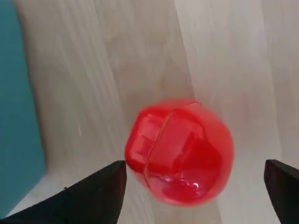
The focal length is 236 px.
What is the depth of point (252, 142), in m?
0.148
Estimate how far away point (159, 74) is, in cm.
14.4
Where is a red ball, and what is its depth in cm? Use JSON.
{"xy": [179, 153], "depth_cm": 9.9}
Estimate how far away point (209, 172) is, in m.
0.104
